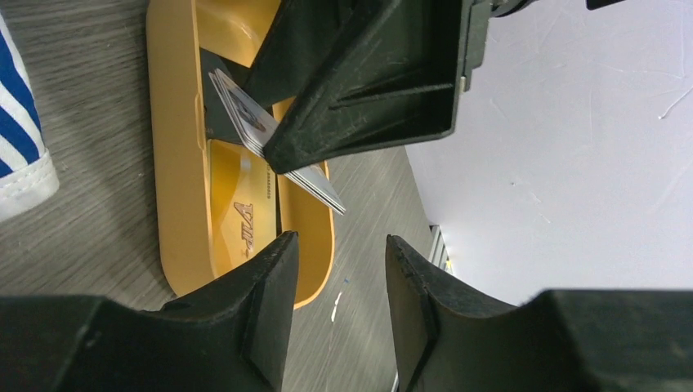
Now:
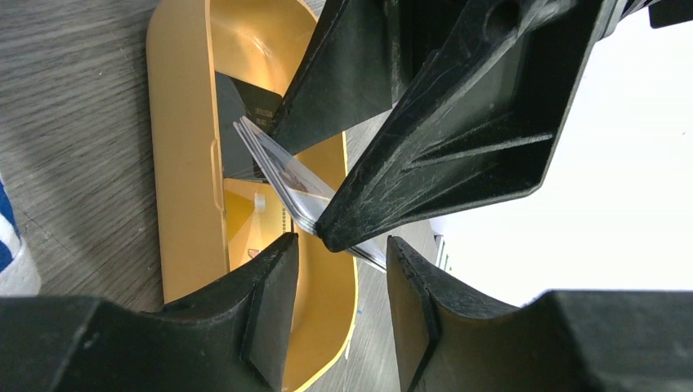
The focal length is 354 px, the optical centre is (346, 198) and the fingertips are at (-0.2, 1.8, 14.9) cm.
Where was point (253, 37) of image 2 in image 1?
[241, 24]
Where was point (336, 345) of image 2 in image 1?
[312, 289]
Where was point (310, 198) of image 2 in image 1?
[265, 133]
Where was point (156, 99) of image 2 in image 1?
[153, 66]
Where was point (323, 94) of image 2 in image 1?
[287, 55]
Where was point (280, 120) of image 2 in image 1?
[251, 75]
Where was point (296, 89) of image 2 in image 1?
[264, 50]
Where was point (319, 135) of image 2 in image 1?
[286, 92]
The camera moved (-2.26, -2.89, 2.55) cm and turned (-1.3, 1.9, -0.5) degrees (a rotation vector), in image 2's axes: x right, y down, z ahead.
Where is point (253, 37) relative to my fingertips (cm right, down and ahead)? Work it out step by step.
Match in image 1: (241, 24)
Lens distortion: small
With the camera's turn undone = (241, 24) rotated by (1.3, -1.9, 0.5) degrees = (228, 11)
Shift in y = 11 - 37 = -26 px
Pixels from centre = 11 - 198 = -187 px
Depth = (focal length × move down - pixels from centre × move ahead) / shift = (354 × (-2.89) - (-187) × 2.55) / (-26) = (-1023.06 - (-476.85)) / (-26) = -546.21 / (-26) = 21.0 cm
Right of the camera = (x - centre x) × depth / focal length = (253 - 346) × 21.0 / 354 = -5.5 cm
Down from the camera = (y - centre y) × depth / focal length = (37 - 198) × 21.0 / 354 = -9.6 cm
Offset = (right, down, depth) - fingertips = (-5.5, -9.6, 21.0) - (-0.2, 1.8, 14.9) = (-5.3, -11.4, 6.1) cm
If I closed now, would that point be between the fingertips? no
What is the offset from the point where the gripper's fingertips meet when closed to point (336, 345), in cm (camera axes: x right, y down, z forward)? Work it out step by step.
Match in image 1: (312, 289)
Lens distortion: small
With the camera's turn undone = (312, 289) rotated by (1.3, -1.9, 0.5) degrees = (300, 280)
Shift in y = 280 - 345 = -65 px
Pixels from centre = 280 - 198 = 82 px
Depth = (focal length × move down - pixels from centre × move ahead) / shift = (354 × (-2.89) - 82 × 2.55) / (-65) = (-1023.06 - 209.1) / (-65) = -1232.16 / (-65) = 19.0 cm
Right of the camera = (x - centre x) × depth / focal length = (336 - 346) × 19.0 / 354 = -0.5 cm
Down from the camera = (y - centre y) × depth / focal length = (345 - 198) × 19.0 / 354 = 7.9 cm
Offset = (right, down, depth) - fingertips = (-0.5, 7.9, 19.0) - (-0.2, 1.8, 14.9) = (-0.3, 6.1, 4.1) cm
If I closed now, would that point be between the fingertips? no
